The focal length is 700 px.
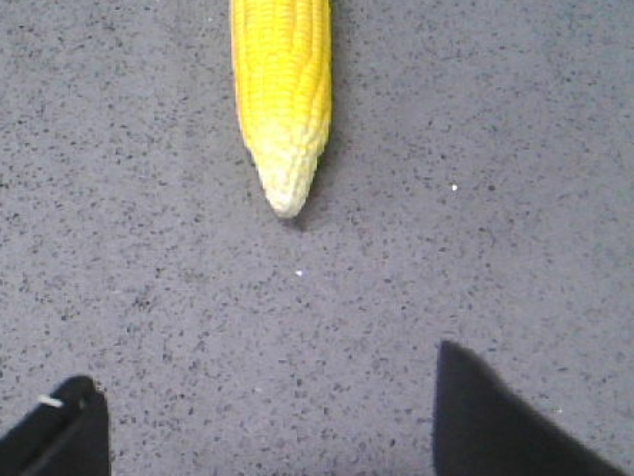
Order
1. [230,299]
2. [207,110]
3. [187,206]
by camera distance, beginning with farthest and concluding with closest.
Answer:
1. [207,110]
2. [187,206]
3. [230,299]

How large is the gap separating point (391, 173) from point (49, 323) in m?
0.168

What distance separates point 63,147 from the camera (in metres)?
0.324

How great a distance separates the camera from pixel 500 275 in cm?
31.4

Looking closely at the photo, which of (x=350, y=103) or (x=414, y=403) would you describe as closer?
(x=414, y=403)

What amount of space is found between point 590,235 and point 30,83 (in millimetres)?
276

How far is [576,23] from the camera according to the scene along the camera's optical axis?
0.406 m

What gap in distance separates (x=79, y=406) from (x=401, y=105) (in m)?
0.288

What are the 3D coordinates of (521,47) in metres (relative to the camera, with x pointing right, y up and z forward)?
(0.110, 0.103, 0.392)

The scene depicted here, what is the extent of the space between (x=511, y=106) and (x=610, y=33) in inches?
3.38

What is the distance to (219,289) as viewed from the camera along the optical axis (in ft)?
0.967

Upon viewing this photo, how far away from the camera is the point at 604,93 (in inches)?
14.93

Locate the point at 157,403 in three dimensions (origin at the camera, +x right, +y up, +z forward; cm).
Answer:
(-6.1, -6.3, 26.6)

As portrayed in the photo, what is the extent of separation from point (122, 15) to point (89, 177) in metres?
0.109

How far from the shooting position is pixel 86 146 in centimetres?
32.6

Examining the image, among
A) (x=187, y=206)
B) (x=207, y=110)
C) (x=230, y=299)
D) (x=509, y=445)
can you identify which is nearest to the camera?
(x=509, y=445)

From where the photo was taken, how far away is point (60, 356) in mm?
271

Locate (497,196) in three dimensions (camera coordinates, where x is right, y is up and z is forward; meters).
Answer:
(0.084, 0.019, 0.336)

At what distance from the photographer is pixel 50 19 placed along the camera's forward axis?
1.202 ft

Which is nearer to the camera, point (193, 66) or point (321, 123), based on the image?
point (321, 123)

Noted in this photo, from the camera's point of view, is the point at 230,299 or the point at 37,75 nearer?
the point at 230,299

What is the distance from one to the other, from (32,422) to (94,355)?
0.188 meters

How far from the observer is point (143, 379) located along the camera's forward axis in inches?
10.66
